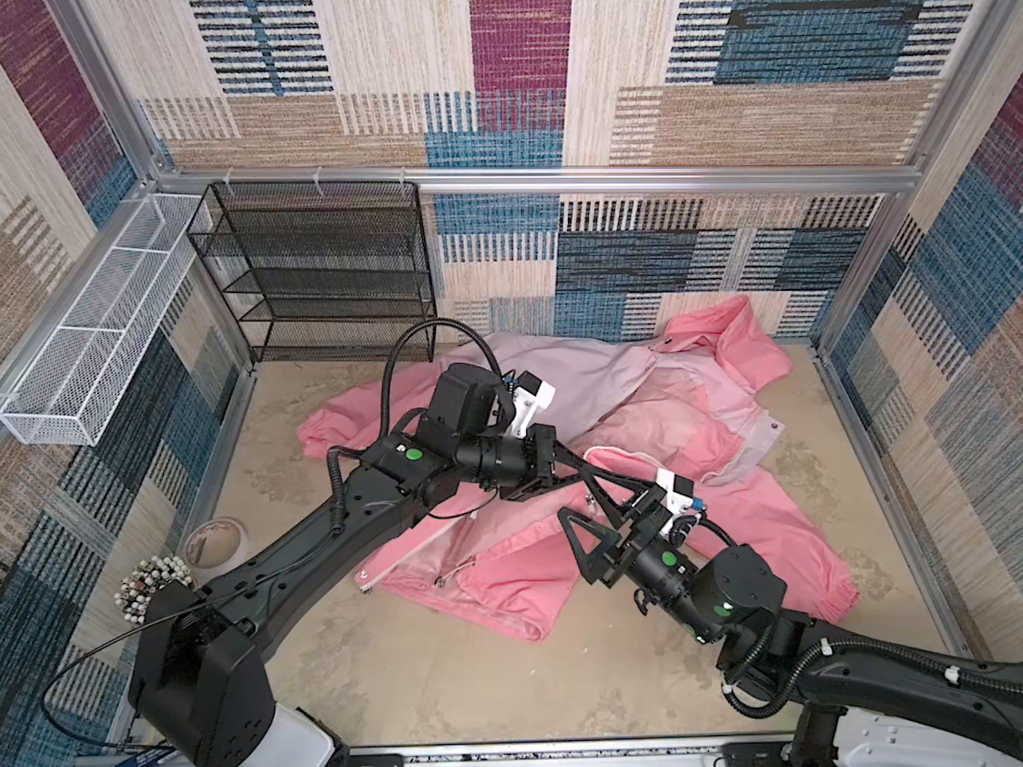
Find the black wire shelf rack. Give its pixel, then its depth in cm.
(309, 268), 111.9 cm
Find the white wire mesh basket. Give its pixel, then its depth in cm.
(68, 392), 71.4 cm
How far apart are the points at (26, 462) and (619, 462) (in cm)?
71.6
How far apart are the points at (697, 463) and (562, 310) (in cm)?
40.2
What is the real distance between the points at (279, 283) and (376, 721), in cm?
77.6
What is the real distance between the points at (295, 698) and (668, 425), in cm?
70.4
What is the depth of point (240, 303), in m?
1.161
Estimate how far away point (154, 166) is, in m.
0.913
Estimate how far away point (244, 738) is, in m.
0.457
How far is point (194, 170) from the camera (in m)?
0.948
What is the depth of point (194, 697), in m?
0.424
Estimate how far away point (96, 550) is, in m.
0.821
